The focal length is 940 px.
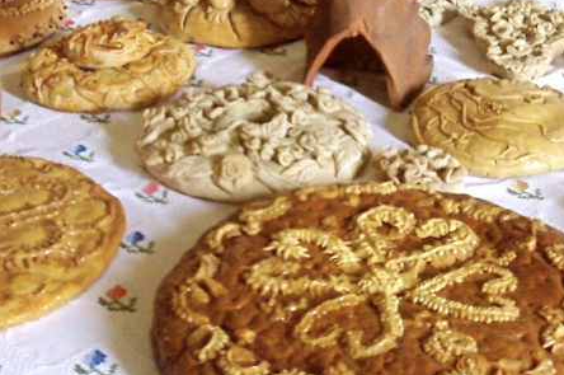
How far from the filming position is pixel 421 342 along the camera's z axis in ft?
5.11

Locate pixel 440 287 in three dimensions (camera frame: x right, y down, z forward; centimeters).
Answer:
(29, 18, 168)

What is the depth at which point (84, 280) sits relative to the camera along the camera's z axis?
1.81 m

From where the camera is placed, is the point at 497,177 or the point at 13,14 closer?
the point at 497,177

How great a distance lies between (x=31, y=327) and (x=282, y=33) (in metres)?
1.24

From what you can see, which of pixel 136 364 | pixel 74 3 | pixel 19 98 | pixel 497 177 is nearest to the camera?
pixel 136 364

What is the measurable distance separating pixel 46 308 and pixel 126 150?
23.4 inches

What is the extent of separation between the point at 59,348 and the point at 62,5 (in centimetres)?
142

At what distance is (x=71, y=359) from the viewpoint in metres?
1.66

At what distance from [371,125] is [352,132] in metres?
0.20

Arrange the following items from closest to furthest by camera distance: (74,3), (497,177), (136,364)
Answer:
1. (136,364)
2. (497,177)
3. (74,3)

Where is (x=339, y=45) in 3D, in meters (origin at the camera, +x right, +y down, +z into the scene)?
(0.16, -0.38, 2.52)

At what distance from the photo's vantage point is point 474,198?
1.91 meters

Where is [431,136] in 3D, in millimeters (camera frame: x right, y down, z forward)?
(346, -118, 2163)

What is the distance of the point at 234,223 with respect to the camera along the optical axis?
188 centimetres

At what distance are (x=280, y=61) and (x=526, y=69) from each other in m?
0.68

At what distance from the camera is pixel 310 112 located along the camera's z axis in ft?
7.20

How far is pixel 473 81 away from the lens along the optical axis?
2.29 metres

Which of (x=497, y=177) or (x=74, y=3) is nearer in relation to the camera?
(x=497, y=177)

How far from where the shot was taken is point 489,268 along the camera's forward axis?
67.6 inches

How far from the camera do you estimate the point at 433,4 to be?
2.73 metres

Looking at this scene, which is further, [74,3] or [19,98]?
[74,3]

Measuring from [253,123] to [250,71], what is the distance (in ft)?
1.49
